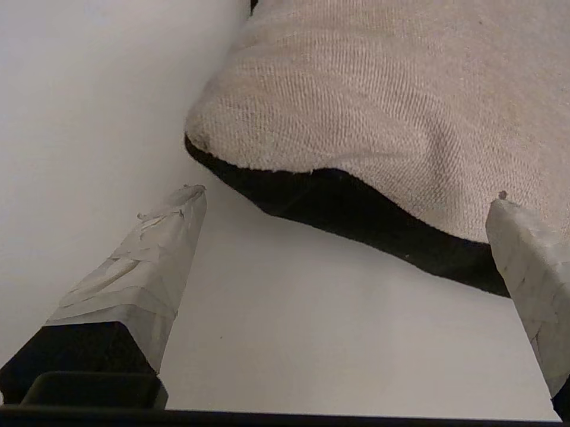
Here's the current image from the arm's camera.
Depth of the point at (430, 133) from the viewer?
I'd estimate 17.2 centimetres.
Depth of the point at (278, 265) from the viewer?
I'd estimate 23.1 centimetres.
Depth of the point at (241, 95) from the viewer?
I'd estimate 15.7 centimetres.
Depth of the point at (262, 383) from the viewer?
I'd estimate 19.6 centimetres.
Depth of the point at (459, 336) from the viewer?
I'd estimate 24.8 centimetres.
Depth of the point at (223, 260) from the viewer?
I'd estimate 22.2 centimetres.
